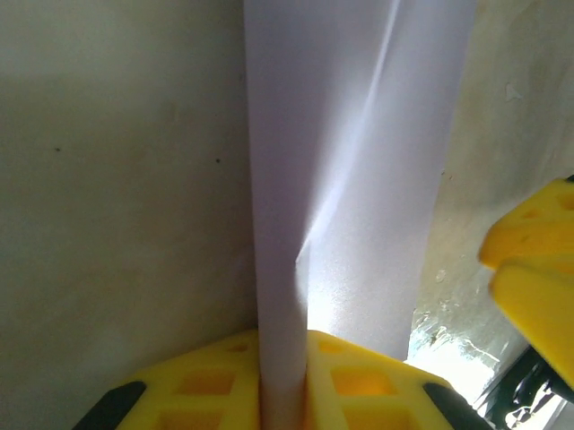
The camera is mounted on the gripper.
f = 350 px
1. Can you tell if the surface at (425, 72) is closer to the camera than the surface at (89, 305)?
nope
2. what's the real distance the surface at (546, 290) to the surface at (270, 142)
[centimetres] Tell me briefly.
Approximately 8.1 cm.
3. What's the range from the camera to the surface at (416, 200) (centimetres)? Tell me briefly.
About 11.9 cm.
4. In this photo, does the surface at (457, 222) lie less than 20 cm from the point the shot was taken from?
yep
